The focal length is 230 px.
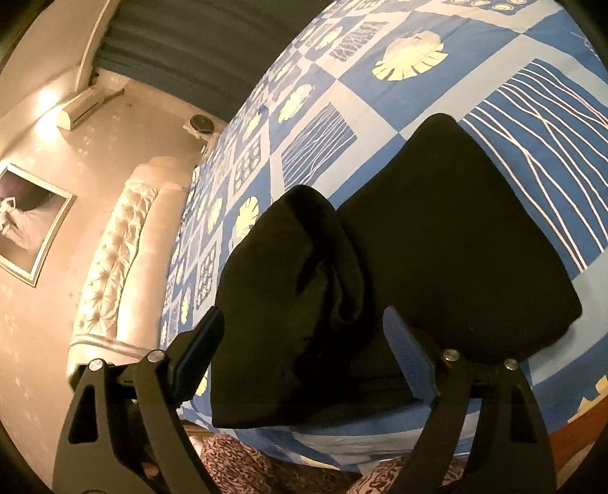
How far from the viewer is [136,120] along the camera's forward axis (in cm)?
195.6

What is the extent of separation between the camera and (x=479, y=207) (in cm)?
11.5

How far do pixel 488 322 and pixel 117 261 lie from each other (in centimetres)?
163.6

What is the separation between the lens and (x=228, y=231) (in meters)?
0.543

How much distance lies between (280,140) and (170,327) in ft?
2.917

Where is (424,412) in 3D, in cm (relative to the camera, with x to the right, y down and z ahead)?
(7.9, 11.0, 11.0)

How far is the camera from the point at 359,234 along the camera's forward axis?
183 millimetres

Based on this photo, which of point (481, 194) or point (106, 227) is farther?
point (106, 227)

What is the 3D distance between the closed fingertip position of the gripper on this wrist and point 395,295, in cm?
6.2

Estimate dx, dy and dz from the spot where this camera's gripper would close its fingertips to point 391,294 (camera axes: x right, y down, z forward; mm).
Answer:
(57, -4, 19)

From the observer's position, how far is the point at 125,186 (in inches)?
57.66

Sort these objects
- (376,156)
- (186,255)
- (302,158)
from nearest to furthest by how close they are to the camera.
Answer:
(376,156) → (302,158) → (186,255)

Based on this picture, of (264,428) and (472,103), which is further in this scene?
(264,428)

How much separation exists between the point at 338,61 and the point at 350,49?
41 mm

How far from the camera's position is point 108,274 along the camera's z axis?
1.046 metres

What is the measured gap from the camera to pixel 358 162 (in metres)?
0.247

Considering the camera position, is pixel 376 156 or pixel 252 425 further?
pixel 376 156

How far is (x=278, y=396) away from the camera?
15.6 centimetres

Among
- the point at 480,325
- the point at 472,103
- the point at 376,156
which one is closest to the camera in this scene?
the point at 480,325

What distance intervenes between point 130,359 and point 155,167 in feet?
4.907

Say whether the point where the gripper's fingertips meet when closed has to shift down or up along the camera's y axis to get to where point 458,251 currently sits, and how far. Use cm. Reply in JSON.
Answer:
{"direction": "up", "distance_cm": 3.3}

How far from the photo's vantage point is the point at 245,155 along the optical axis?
669 millimetres

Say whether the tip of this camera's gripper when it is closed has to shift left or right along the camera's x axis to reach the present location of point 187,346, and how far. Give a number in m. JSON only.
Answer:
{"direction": "left", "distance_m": 0.047}

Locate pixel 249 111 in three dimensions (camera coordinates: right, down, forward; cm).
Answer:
(-25.8, -63.0, 95.2)

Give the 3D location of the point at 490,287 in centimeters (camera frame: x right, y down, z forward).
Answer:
(10.4, 2.4, 10.0)

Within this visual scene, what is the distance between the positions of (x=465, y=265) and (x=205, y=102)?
3.259 meters

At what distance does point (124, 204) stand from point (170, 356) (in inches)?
72.87
